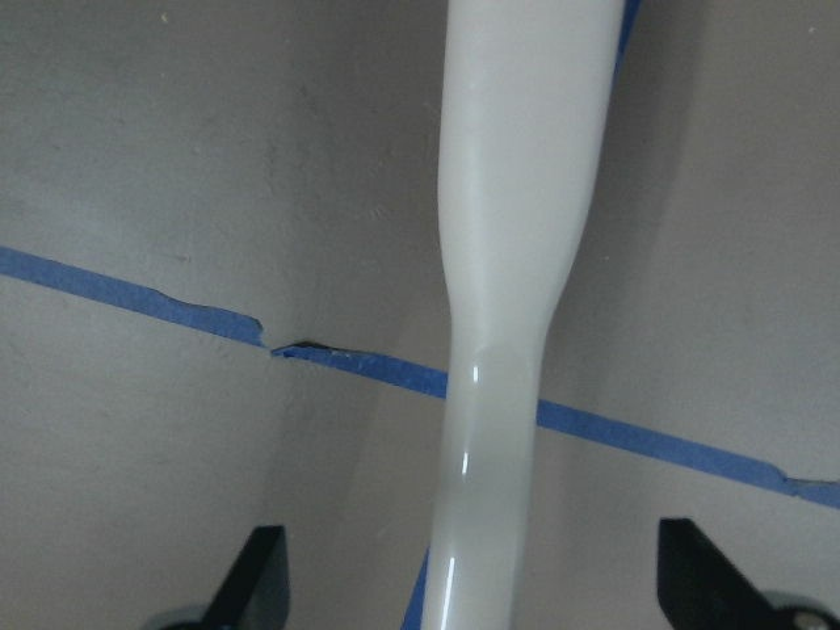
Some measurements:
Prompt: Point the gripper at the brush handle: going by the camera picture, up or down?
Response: up

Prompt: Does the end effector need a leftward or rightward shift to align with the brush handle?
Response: right

